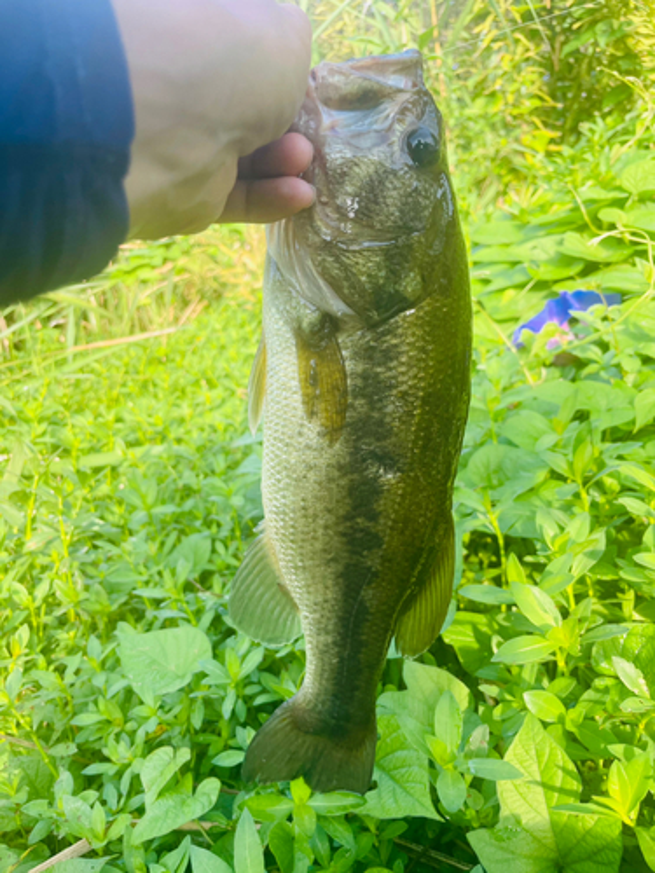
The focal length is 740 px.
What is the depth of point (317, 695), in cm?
57.2
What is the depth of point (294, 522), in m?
0.569
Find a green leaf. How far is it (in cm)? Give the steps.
Location: (538, 779)
Opposite edges: (533, 716), (551, 845)
Apparent size = √((551 - 533)² + (845 - 716)²) = 130 px
True size ≈ 8.5 cm
Depth = focal length × true size / apparent size = 740 × 8.5 / 130 = 48.4 cm
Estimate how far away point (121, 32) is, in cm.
38.9
